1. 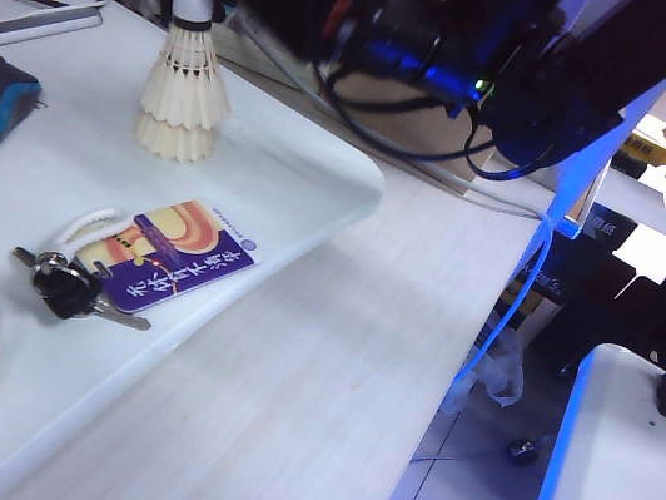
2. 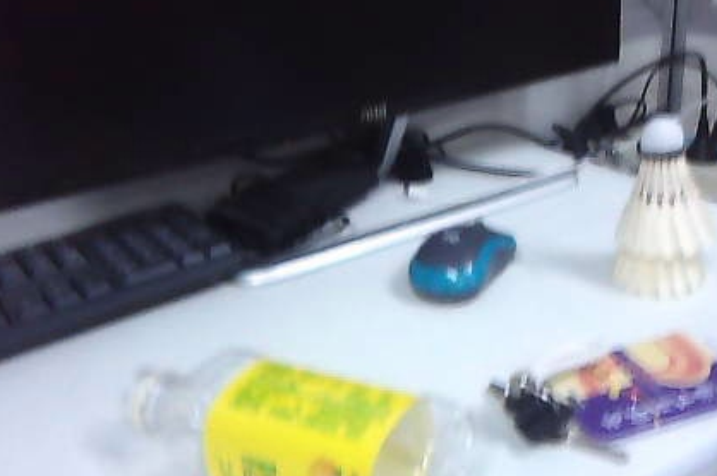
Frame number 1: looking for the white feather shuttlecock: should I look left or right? left
